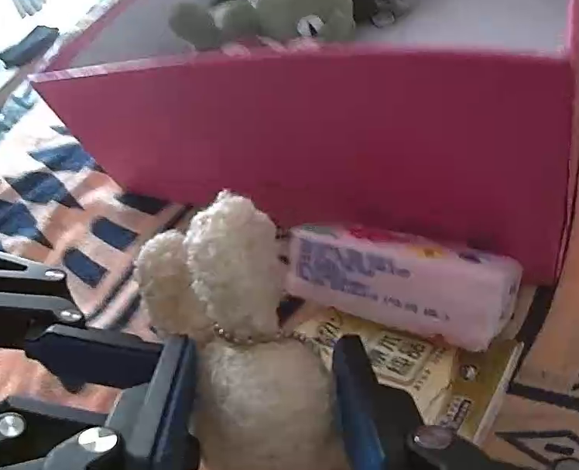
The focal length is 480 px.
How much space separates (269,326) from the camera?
11.9 centimetres

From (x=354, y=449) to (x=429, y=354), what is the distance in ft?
0.192

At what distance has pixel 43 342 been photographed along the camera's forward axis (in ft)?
0.428

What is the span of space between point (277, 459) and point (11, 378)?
8.80 inches

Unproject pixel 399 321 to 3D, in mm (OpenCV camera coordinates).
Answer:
(34, 27, 142)

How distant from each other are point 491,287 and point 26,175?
42.1cm

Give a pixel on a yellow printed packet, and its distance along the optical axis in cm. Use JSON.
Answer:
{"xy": [443, 375], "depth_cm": 13.2}

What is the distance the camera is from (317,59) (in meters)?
0.133

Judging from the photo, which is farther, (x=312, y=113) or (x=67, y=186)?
(x=67, y=186)

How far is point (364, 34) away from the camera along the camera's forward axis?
0.323 meters

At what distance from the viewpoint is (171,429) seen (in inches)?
3.34

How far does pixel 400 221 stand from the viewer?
0.184m

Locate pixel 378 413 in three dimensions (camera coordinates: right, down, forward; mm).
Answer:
(18, 35, 89)

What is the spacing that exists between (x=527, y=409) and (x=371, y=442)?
9.6cm

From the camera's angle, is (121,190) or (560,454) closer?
(560,454)

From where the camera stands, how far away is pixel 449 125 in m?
0.130

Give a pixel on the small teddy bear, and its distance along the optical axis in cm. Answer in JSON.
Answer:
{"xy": [262, 402], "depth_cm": 10.2}

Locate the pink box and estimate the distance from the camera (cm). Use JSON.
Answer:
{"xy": [358, 146], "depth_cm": 15.9}

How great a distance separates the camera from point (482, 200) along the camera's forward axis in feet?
0.490

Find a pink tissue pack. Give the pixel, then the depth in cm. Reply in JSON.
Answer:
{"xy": [405, 286], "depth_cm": 13.9}

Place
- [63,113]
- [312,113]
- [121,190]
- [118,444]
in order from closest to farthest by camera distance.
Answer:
1. [118,444]
2. [312,113]
3. [63,113]
4. [121,190]
